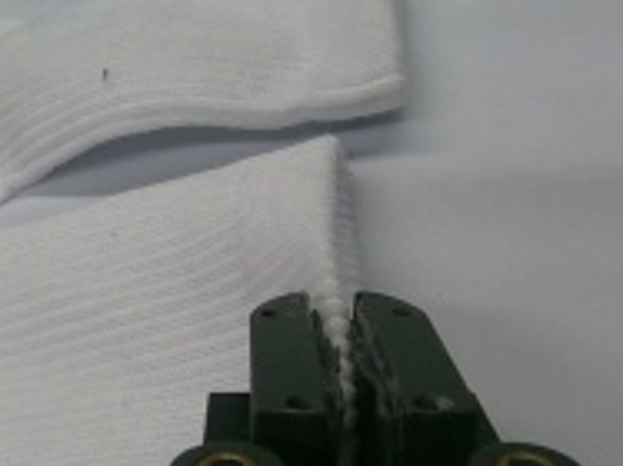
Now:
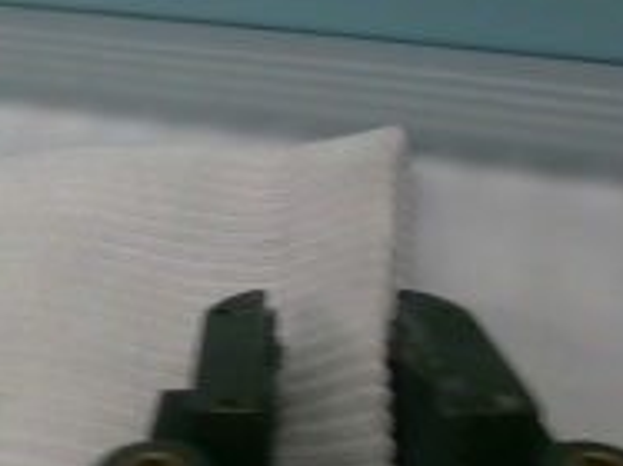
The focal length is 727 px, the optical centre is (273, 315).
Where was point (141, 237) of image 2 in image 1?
[213, 15]
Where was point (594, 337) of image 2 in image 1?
[543, 17]
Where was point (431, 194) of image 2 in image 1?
out of view
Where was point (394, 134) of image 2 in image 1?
out of view
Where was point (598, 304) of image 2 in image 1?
out of view
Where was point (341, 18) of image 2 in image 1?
out of view
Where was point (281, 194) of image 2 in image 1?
out of view
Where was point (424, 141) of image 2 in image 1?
out of view
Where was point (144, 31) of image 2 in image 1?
out of view
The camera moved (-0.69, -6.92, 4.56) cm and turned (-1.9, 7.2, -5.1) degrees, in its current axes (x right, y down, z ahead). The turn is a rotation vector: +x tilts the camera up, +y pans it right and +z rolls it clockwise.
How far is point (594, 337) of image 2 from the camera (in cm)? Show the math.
In image 1: (543, 17)
Lens distortion: small
Corrected for the turn = (543, 17) rotated by (1.9, -7.2, 5.1) degrees = (472, 22)
Disparity in y = 22 − 337 = -315 px
Pixels from centre = 22 − 315 = -293 px
Depth = (focal length × move down − pixels from centre × move ahead) / disparity = (727 × (-6.92) − (-293) × 4.56) / (-315) = (-5030.84 − (-1336.08)) / (-315) = -3694.76 / (-315) = 11.7 cm
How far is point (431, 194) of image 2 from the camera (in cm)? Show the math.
In image 1: out of view, so can't triangulate
Depth ≈ 13.3 cm
